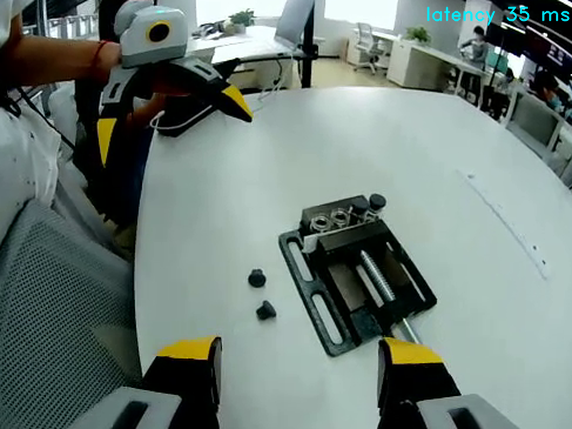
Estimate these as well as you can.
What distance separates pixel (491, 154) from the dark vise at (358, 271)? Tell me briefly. A string stretched from pixel (491, 154) to the dark vise at (358, 271) would measure 58.9cm.
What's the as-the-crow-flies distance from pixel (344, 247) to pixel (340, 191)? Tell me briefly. Pixel (344, 247) and pixel (340, 191) are 14.0cm apart.
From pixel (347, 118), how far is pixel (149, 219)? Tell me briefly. From pixel (347, 118) to pixel (149, 219) it is 46.0cm.
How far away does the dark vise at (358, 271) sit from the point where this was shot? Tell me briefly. From where the picture was taken, the dark vise at (358, 271) is about 23.5cm away.
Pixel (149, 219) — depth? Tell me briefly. Pixel (149, 219) appears at a camera distance of 31.6cm.
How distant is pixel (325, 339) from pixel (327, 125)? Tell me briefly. The actual distance between pixel (327, 125) and pixel (325, 339) is close to 42.2cm.
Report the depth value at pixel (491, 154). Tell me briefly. Pixel (491, 154) appears at a camera distance of 49.1cm.
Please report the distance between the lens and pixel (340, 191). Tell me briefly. The distance from the camera to pixel (340, 191) is 35.8cm.
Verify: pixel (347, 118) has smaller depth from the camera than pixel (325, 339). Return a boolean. false
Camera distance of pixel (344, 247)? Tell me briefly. From where the picture was taken, pixel (344, 247) is about 23.7cm away.
